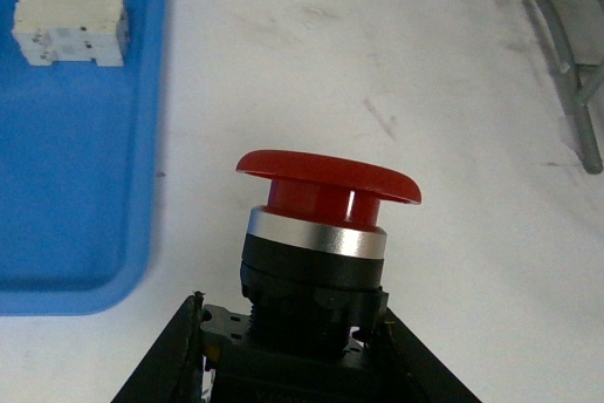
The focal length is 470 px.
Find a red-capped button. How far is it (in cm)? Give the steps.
Pixel: (323, 189)
Edge pixels: (322, 223), (333, 157)
Apparent span = sqrt((333 - 322)^2 + (223 - 157)^2) = 67 px
Actual span ≈ 1.2 cm
Depth = focal length * actual span / apparent span = 470 * 1.2 / 67 = 8.4 cm
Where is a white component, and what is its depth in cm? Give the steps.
Pixel: (70, 21)
Edge pixels: (14, 16), (127, 18)
Apparent span = sqrt((127 - 14)^2 + (18 - 16)^2) = 113 px
Actual span ≈ 8.1 cm
Depth = focal length * actual span / apparent span = 470 * 8.1 / 113 = 33.7 cm
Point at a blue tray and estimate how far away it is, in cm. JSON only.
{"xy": [38, 224], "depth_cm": 30.9}
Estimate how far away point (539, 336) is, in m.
0.303
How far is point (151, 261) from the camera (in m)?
0.304
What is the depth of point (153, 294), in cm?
29.4
